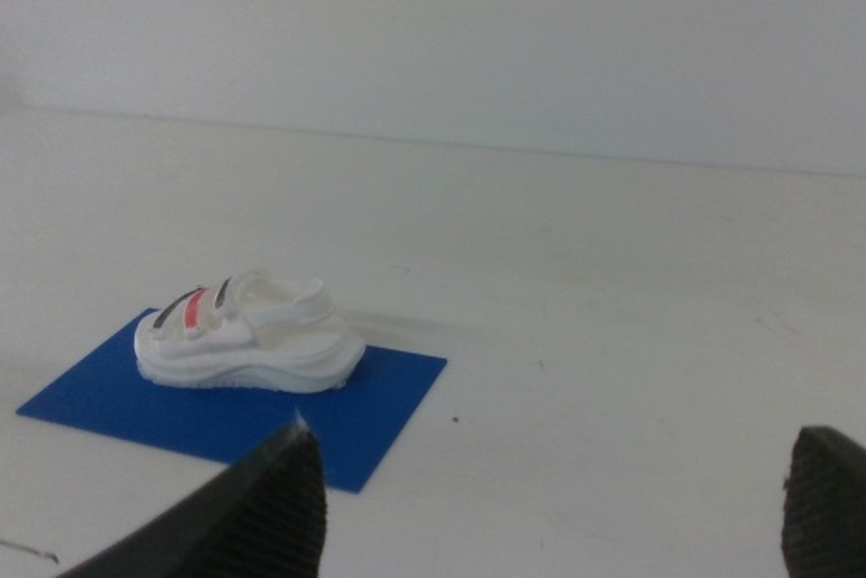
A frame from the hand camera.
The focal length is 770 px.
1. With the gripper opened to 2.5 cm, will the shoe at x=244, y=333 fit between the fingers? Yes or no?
no
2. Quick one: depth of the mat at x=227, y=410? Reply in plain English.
Maybe 38.4 cm.
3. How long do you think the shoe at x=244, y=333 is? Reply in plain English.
I make the shoe at x=244, y=333 about 11.1 cm.
